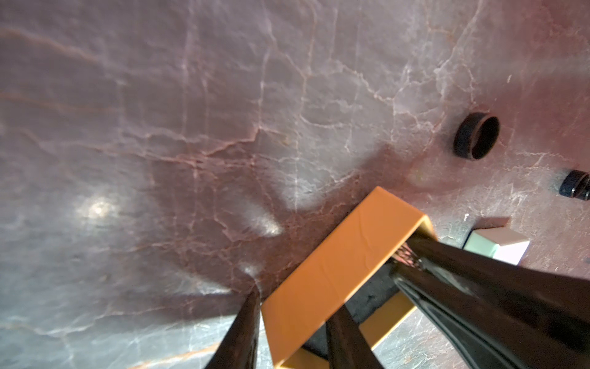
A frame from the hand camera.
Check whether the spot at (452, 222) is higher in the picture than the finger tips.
yes
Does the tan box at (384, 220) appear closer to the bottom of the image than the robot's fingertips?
no
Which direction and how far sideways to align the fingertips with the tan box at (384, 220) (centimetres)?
right: 3.6
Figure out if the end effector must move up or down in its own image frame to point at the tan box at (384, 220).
up
